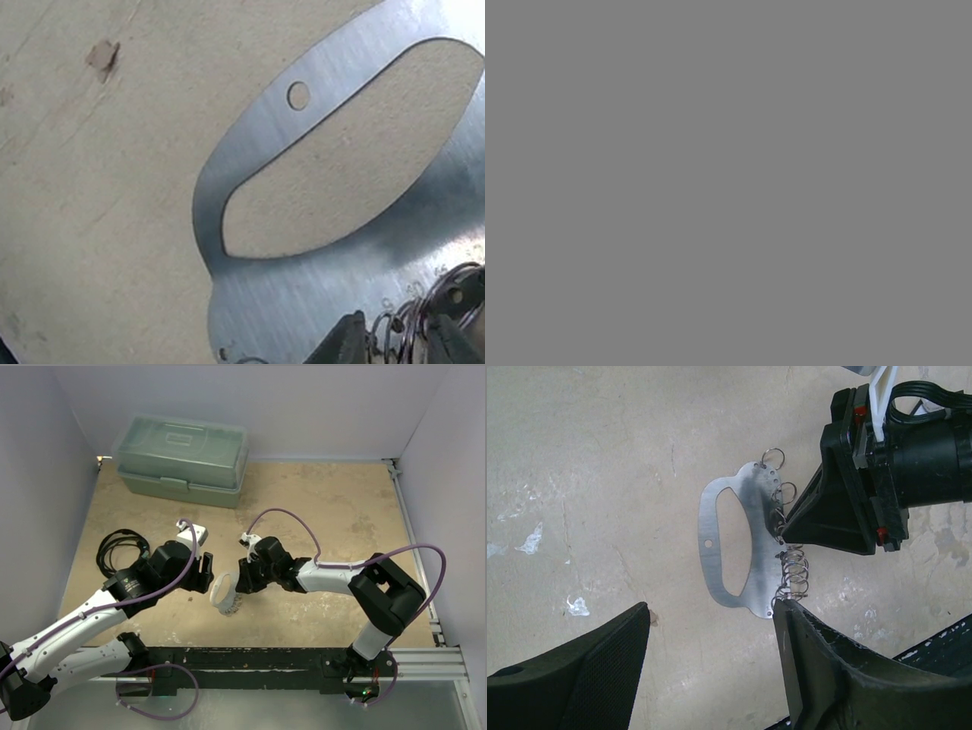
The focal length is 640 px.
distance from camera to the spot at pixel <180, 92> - 0.218 meters
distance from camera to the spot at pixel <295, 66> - 0.184 meters
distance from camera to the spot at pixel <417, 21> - 0.157 meters
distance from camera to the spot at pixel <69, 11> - 0.253 meters
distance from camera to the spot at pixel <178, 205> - 0.224 meters
